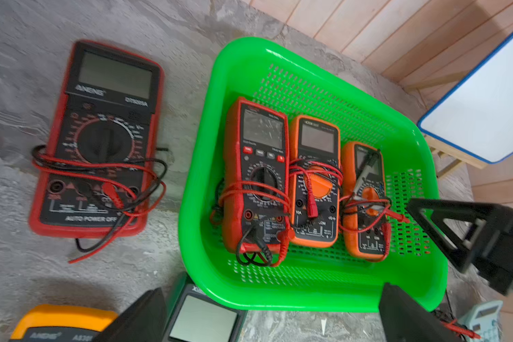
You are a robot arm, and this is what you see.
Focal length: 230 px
<question>Forward distance along the gripper's pointing direction, fingertips to the green basket at pixel (320, 280), in inches?</question>
<answer>4.6 in</answer>
<question>Forward distance along the gripper's pointing direction, fingertips to the orange multimeter at pixel (313, 193), in inches?</question>
<answer>7.7 in</answer>
<question>Forward distance along the gripper's pointing direction, fingertips to the red multimeter at pixel (256, 154), in inches?</question>
<answer>7.1 in</answer>
<question>Looking at the gripper, is the red multimeter at pixel (256, 154) off to its left or its right?</question>
<answer>left</answer>
<question>How far should the hand move laterally to line up with the orange multimeter at pixel (313, 193), in inches?</question>
<answer>right 2.2 in</answer>
<question>Is the green basket at pixel (320, 280) on the left or right of the gripper as seen in the photo?</question>
<answer>right</answer>
